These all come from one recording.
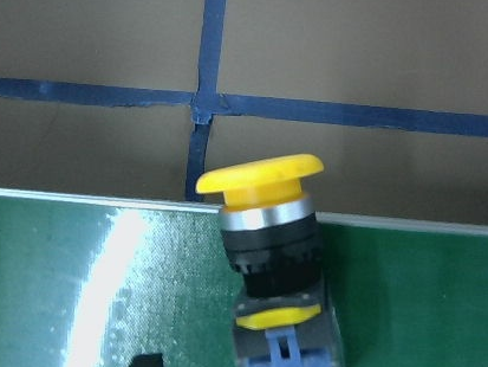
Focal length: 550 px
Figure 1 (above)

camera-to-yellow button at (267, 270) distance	17.3 centimeters.
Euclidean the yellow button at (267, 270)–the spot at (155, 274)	4.6 centimeters.
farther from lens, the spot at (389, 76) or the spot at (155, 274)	The spot at (389, 76).
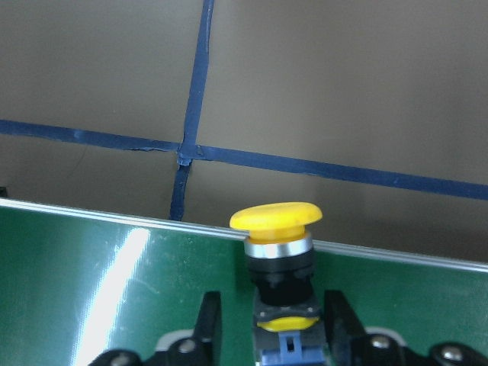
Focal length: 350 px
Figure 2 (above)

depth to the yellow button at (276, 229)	14.8 centimeters.
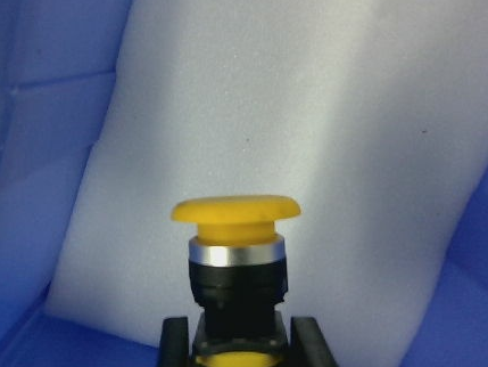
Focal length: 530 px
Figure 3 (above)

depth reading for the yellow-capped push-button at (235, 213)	15.0 centimeters.
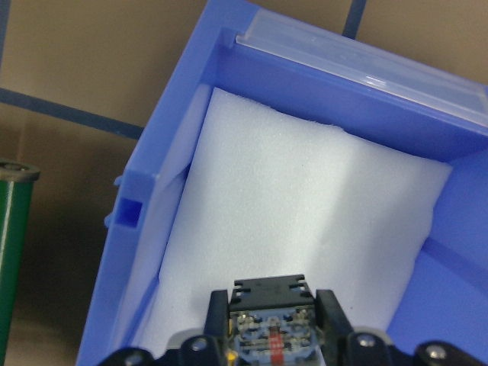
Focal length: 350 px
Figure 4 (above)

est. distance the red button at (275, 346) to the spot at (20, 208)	16.1 centimeters.
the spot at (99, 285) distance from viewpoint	13.3 centimeters.
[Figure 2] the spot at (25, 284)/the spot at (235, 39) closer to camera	The spot at (25, 284).
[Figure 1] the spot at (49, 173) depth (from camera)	27.5 centimeters.
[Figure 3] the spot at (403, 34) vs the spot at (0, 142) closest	The spot at (0, 142).
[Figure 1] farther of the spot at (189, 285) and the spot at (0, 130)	The spot at (0, 130).
